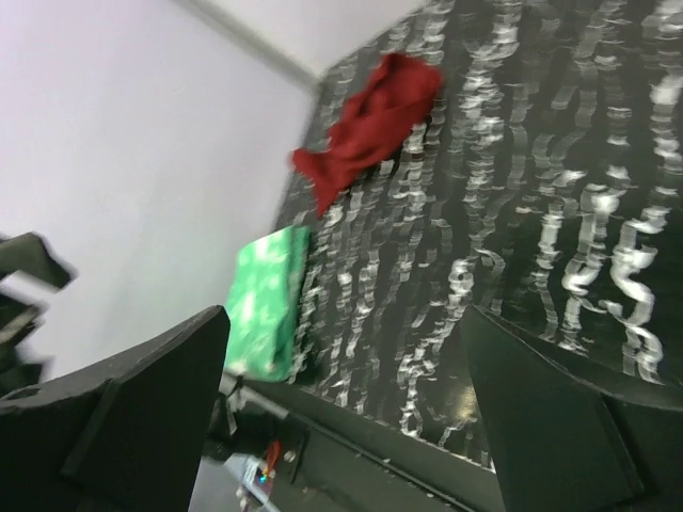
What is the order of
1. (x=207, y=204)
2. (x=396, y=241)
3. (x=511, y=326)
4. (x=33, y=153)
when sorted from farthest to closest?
1. (x=207, y=204)
2. (x=33, y=153)
3. (x=396, y=241)
4. (x=511, y=326)

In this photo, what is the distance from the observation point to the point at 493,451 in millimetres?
117

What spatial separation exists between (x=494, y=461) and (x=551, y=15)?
559 mm

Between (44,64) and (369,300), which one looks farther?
(44,64)

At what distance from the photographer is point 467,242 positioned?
0.481m

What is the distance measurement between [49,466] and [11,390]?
0.453 metres

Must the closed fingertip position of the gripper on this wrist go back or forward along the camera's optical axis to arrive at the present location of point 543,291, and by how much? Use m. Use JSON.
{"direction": "forward", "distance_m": 0.239}

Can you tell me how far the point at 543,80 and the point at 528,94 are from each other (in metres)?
0.020

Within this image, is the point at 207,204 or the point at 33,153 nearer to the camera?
the point at 33,153

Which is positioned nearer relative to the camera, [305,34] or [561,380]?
[561,380]

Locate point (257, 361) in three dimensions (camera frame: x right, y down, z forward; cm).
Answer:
(-14.2, 16.2, 67.4)

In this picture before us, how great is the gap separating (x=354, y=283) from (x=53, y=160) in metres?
0.591

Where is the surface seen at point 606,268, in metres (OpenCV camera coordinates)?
(0.222, 0.006, 0.352)

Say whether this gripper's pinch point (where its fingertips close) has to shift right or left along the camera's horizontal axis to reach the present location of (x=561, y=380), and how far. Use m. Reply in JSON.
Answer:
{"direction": "right", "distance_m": 0.044}

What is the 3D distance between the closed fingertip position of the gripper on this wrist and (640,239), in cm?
31.1

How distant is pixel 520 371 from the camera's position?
9.8cm

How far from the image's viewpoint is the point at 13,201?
70.8cm

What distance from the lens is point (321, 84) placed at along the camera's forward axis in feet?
3.300

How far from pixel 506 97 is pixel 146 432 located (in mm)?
540

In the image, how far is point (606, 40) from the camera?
428 mm

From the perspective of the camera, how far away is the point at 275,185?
3.285ft

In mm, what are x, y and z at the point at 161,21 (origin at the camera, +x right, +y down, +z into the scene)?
(-378, -490, 848)

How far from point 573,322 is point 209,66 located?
88.1 centimetres

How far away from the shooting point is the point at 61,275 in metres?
0.362

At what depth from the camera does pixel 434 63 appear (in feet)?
2.157

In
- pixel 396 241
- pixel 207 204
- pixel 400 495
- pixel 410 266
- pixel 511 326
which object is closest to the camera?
pixel 511 326

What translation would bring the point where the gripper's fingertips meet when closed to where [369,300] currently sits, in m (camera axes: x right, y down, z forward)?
(0.035, 0.036, 0.432)
